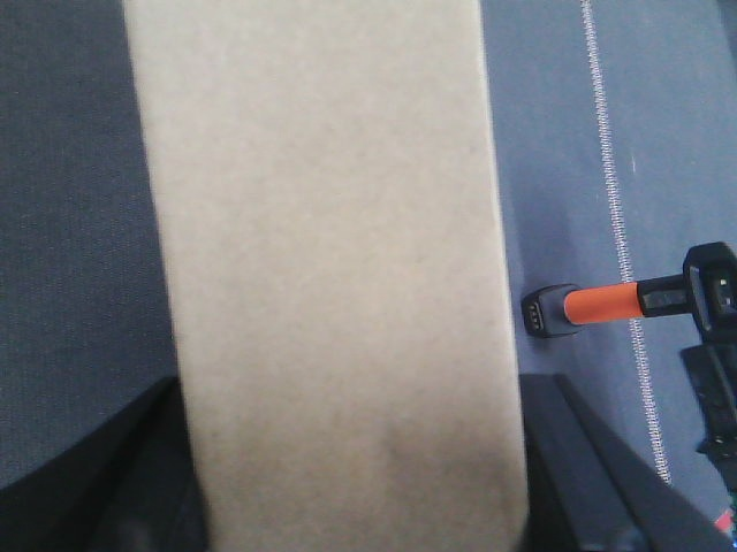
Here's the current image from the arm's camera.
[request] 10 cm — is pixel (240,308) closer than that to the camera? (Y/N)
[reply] Y.
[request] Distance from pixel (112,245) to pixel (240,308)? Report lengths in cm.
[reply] 25 cm.
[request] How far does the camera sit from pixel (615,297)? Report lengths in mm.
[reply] 489 mm.
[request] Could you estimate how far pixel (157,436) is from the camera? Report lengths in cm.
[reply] 8 cm.
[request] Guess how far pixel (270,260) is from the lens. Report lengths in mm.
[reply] 78 mm.
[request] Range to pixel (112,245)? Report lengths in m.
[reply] 0.30 m.
